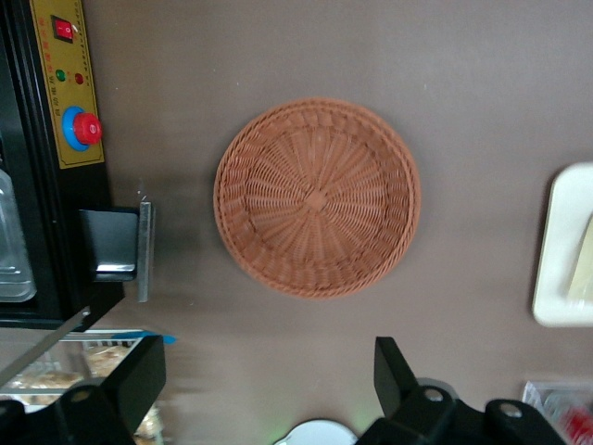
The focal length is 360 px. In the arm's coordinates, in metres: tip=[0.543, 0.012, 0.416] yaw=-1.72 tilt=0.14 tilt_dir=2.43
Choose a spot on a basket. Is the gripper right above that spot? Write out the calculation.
Basket: pixel (317, 197)
Going straight down, the gripper lands at: (309, 187)
Gap right in the image ≈ 0.012 m
Gap up in the image ≈ -0.013 m
Image right, in the arm's axes = (cos(yaw), sin(yaw)) = (cos(-1.72), sin(-1.72)) = (-0.149, -0.989)
Image up, in the arm's axes = (-sin(yaw), cos(yaw)) = (0.989, -0.149)
Move = gap right * image right + gap up * image up = 0.012 * (-0.149, -0.989) + (-0.013) * (0.989, -0.149) = (-0.015, -0.010) m
Goal = tip + move = (0.543, 0.012) + (-0.015, -0.010) = (0.528, 0.002) m
Distance to move = sqrt((-0.015)^2 + (-0.010)^2) = 0.018 m
Lined up (within 0.02 m)? 0.018 < 0.02, so yes
